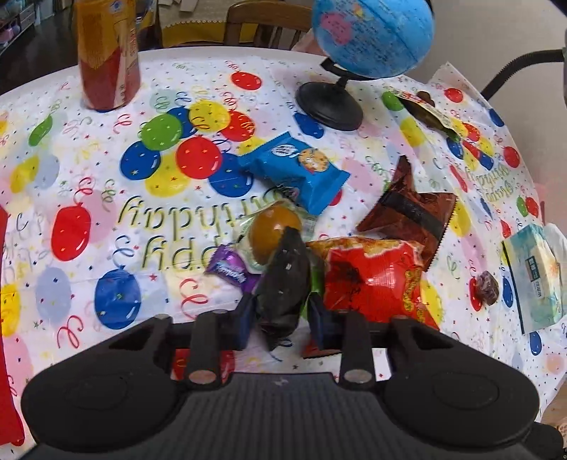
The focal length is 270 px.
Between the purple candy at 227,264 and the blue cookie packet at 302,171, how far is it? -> 9.4 cm.
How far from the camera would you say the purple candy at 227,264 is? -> 18.7 cm.
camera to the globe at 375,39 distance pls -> 18.3 cm.
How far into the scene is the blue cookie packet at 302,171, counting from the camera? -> 21.1 cm.
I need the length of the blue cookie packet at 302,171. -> 7.9 cm.
